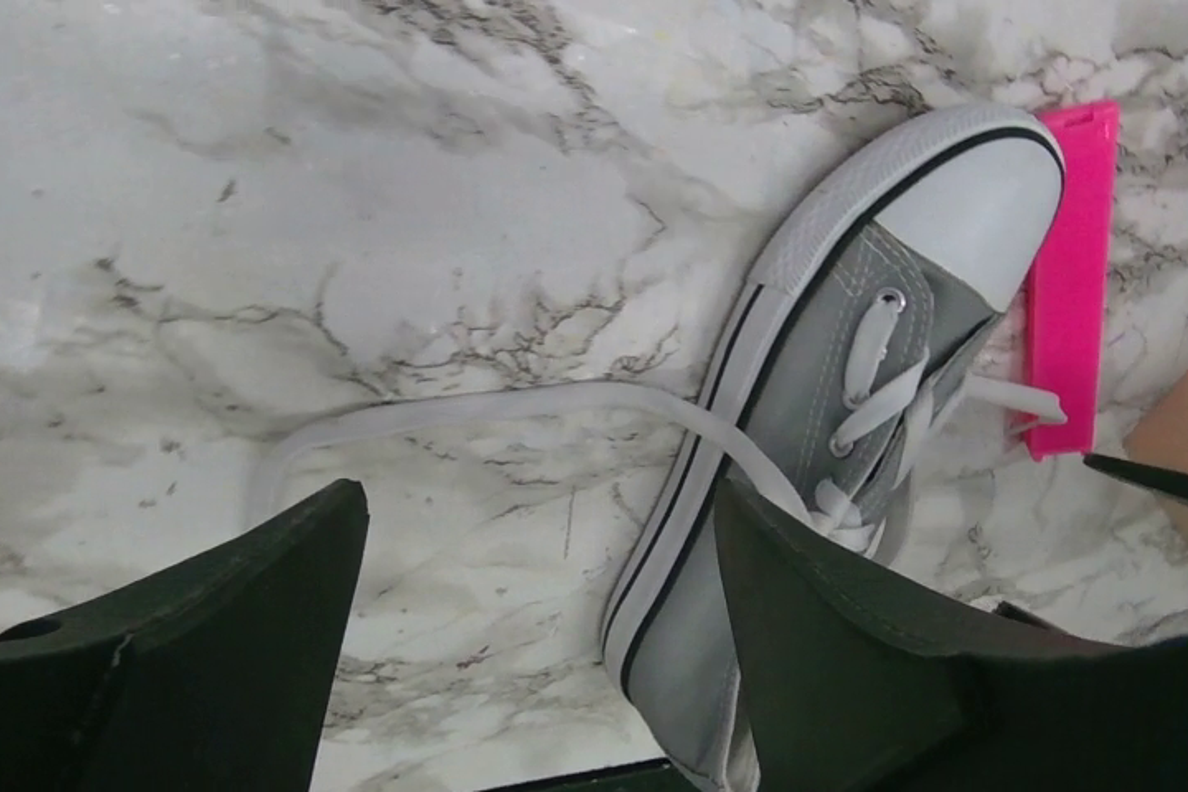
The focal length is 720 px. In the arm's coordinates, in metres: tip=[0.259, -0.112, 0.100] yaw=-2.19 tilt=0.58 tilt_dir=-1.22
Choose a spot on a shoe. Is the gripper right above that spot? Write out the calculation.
Shoe: at (888, 271)
Spot straight below the gripper: (448, 362)
Error right in the picture ≈ 0.128 m
Error up in the picture ≈ 0.029 m
Picture right, in the arm's axes = (cos(yaw), sin(yaw)) = (cos(-2.19), sin(-2.19)) = (-0.580, -0.814)
Picture up, in the arm's axes = (-sin(yaw), cos(yaw)) = (0.814, -0.580)
Move = error right × picture right + error up × picture up = 0.128 × (-0.580, -0.814) + 0.029 × (0.814, -0.580) = (-0.051, -0.121) m
Goal = tip + move = (0.259, -0.112) + (-0.051, -0.121) = (0.208, -0.233) m
Length of the move = √((-0.051)² + (-0.121)²) = 0.131 m
Lined up (within 0.02 m)? 0.131 ≥ 0.02, so no
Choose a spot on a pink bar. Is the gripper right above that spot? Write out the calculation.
Pink bar: at (1068, 268)
Spot straight below the gripper: (448, 362)
Error right in the picture ≈ 0.246 m
Error up in the picture ≈ 0.016 m
Picture right, in the arm's axes = (cos(yaw), sin(yaw)) = (cos(-2.19), sin(-2.19)) = (-0.580, -0.814)
Picture up, in the arm's axes = (-sin(yaw), cos(yaw)) = (0.814, -0.580)
Move = error right × picture right + error up × picture up = 0.246 × (-0.580, -0.814) + 0.016 × (0.814, -0.580) = (-0.130, -0.210) m
Goal = tip + move = (0.259, -0.112) + (-0.130, -0.210) = (0.129, -0.322) m
Length of the move = √((-0.130)² + (-0.210)²) = 0.247 m
Lined up (within 0.02 m)? 0.247 ≥ 0.02, so no
